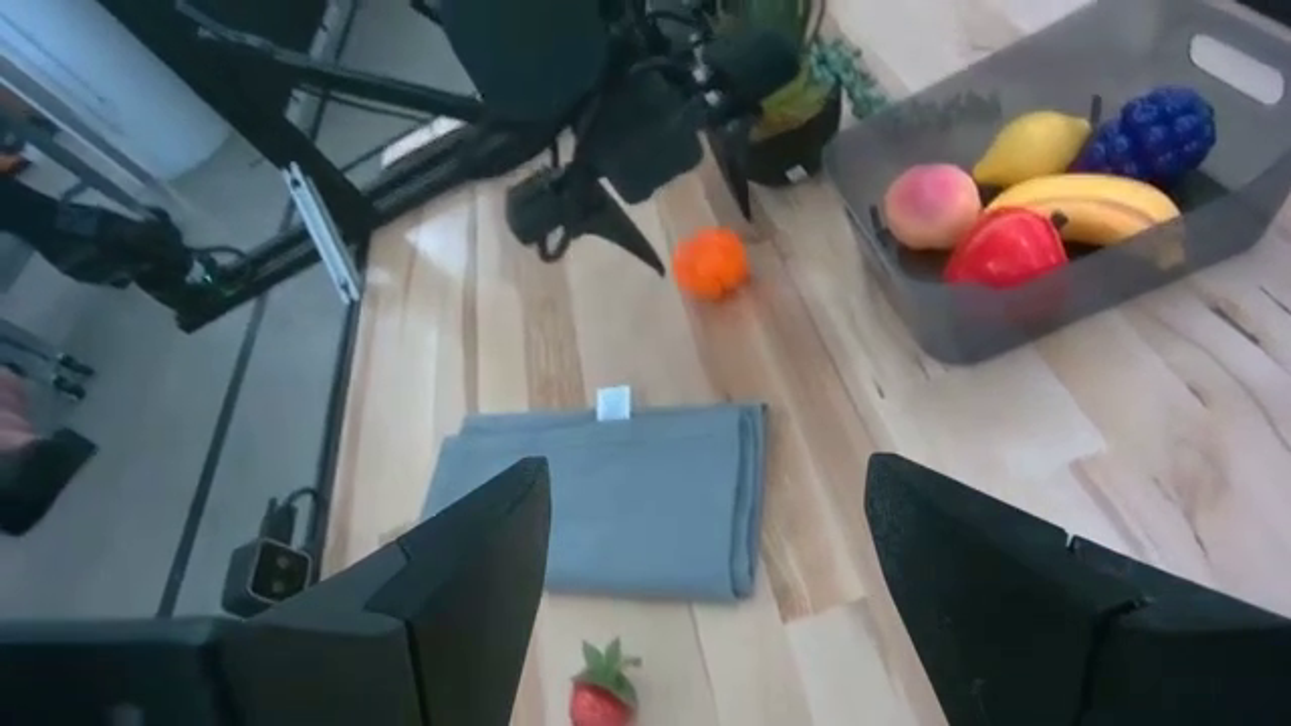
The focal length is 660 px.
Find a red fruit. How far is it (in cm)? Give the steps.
Position in the image: (1011, 251)
Edge pixels: (1005, 208), (1005, 287)
Size in pixels = 287 - 208 = 79 px
Physical size ≈ 4.2 cm
Depth = focal length × physical size / size in pixels = 660 × 4.2 / 79 = 35.1 cm
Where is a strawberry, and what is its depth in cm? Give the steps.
Position in the image: (616, 696)
Edge pixels: (573, 680), (631, 685)
Size in pixels = √((631 - 573)² + (685 - 680)²) = 58 px
Physical size ≈ 2.9 cm
Depth = focal length × physical size / size in pixels = 660 × 2.9 / 58 = 33.0 cm
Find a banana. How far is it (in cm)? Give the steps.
Position in the image: (1110, 204)
Edge pixels: (1079, 240), (1087, 174)
Size in pixels = √((1087 - 1079)² + (240 - 174)²) = 66 px
Physical size ≈ 3.5 cm
Depth = focal length × physical size / size in pixels = 660 × 3.5 / 66 = 35.0 cm
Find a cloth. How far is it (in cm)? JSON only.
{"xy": [656, 472], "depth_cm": 39.1}
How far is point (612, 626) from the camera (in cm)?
36.3
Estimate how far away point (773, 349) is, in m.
0.421
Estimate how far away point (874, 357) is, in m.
0.388
